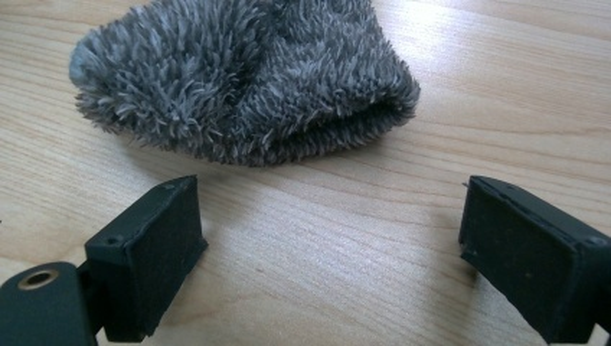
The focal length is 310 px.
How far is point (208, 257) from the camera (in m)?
0.10
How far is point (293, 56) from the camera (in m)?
0.11
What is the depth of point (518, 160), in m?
0.12
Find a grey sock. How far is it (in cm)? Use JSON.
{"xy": [245, 80], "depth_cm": 10.1}
